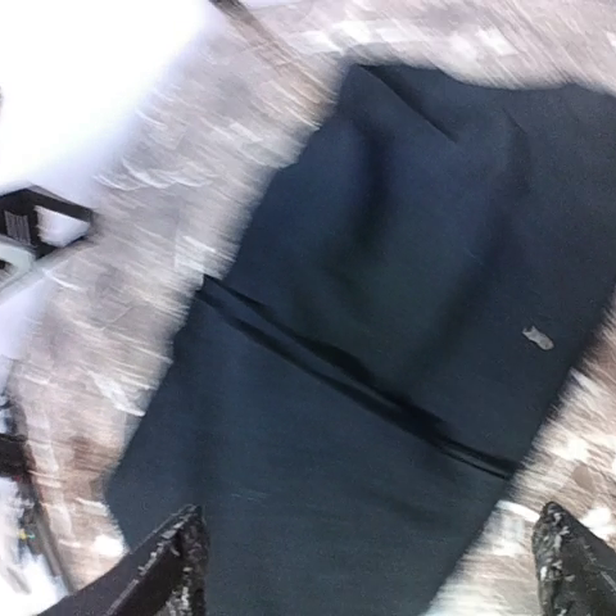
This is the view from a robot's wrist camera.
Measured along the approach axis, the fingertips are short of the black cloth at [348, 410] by 13 cm.
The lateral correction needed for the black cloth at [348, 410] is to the left.
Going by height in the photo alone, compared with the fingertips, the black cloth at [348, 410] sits higher.
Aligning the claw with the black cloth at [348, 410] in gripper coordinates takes 1 cm to the left and 7 cm down.
